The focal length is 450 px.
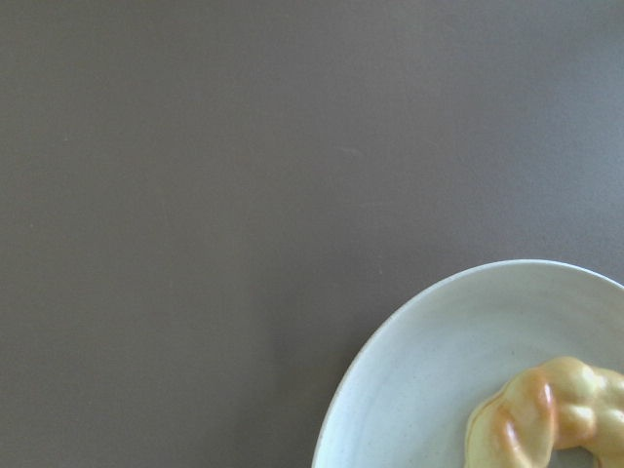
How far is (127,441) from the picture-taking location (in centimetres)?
18.6

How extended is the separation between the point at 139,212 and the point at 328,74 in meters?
0.113

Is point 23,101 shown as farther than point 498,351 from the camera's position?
No

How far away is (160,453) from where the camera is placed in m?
0.187

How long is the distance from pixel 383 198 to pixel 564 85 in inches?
5.05

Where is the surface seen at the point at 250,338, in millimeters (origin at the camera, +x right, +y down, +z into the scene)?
(-28, 45, 201)

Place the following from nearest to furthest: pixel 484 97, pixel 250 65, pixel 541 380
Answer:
pixel 541 380, pixel 250 65, pixel 484 97

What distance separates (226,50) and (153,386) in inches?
6.26

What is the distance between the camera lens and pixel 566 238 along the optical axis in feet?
0.783

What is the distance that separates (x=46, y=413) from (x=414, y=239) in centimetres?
17.8

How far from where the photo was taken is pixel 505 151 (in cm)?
24.0

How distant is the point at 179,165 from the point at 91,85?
5.4cm

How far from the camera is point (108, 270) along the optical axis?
19.5 centimetres

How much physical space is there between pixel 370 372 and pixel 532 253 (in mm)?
110

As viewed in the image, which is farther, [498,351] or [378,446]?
[498,351]

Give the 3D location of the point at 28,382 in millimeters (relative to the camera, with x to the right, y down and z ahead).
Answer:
(-115, 59, 183)

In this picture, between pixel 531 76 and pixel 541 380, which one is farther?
pixel 531 76

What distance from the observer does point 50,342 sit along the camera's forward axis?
0.187 meters

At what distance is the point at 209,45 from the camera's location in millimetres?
220

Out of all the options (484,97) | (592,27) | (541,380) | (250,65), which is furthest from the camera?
(592,27)

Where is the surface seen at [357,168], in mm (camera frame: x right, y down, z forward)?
(22, -34, 223)

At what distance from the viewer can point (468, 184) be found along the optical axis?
23.3 cm

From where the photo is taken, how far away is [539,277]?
21.0 cm
